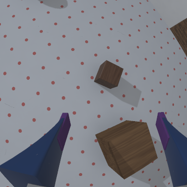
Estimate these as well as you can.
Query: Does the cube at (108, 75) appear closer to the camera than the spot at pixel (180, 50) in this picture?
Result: Yep
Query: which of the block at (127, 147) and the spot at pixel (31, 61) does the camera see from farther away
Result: spot at pixel (31, 61)
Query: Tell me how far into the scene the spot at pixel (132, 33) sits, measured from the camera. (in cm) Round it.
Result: 28
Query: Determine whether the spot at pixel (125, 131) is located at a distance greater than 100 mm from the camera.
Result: Yep
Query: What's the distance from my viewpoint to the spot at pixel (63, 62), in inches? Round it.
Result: 9
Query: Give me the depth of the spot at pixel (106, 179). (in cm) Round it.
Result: 24
